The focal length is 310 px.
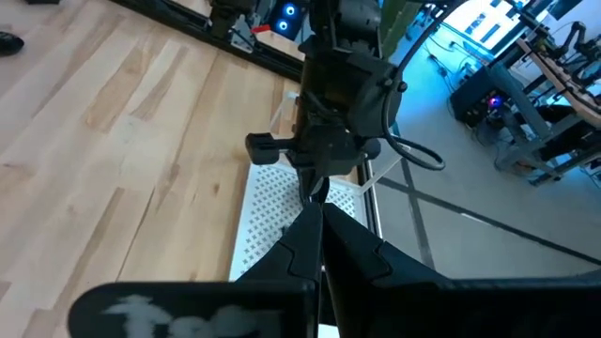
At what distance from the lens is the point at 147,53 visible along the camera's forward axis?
58.2 cm

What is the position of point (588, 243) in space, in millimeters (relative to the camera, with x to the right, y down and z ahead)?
(2959, 762, 3085)

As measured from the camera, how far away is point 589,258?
9.602ft

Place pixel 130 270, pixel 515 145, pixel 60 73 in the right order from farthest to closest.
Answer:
1. pixel 515 145
2. pixel 60 73
3. pixel 130 270

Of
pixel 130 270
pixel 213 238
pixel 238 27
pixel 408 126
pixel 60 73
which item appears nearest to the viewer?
pixel 130 270

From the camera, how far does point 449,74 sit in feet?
13.663

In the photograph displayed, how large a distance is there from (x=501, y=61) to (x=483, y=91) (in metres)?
0.504

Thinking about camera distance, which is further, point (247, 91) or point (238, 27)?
point (238, 27)

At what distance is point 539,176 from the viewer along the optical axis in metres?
3.356

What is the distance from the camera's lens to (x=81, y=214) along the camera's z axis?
366 mm

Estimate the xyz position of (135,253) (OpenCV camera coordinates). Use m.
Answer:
(-0.196, 0.103, 0.368)

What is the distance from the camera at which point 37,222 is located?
1.117ft

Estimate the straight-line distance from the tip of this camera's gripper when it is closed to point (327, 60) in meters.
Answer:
0.269

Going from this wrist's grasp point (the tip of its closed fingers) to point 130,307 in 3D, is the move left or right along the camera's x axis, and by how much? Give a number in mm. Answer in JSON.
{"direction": "left", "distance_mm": 30}

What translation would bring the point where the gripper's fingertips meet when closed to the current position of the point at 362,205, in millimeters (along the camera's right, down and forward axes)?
(116, 52, 488)

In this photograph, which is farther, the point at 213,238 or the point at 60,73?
the point at 60,73

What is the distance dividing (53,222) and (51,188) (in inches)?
1.81

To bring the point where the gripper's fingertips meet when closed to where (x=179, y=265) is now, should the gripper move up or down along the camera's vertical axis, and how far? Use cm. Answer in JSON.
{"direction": "down", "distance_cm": 10.3}

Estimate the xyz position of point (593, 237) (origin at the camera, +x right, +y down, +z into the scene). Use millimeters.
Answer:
(3139, 726, 3222)

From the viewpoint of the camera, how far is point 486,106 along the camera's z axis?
3.354 metres

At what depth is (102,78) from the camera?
49.8 centimetres

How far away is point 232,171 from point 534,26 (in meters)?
4.184

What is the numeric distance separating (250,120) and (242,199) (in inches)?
7.27

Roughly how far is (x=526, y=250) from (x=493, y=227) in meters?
0.349

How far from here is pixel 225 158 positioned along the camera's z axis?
51.6 centimetres

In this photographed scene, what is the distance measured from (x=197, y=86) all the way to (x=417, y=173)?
2171mm

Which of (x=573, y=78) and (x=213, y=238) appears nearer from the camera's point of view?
(x=213, y=238)
